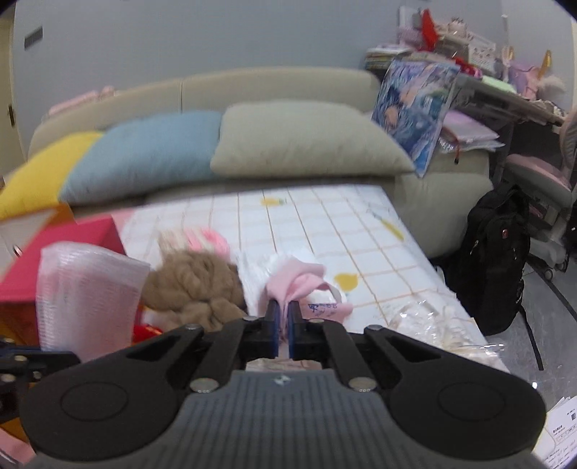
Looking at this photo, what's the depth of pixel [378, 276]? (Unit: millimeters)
324 millimeters.
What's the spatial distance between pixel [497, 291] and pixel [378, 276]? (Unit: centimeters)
54.8 centimeters.
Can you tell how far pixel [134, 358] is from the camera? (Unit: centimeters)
6.5 centimeters.
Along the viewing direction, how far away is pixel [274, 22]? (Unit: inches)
40.4 inches.
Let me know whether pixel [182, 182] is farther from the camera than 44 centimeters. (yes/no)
Yes.
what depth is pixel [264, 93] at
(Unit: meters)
1.078 meters.
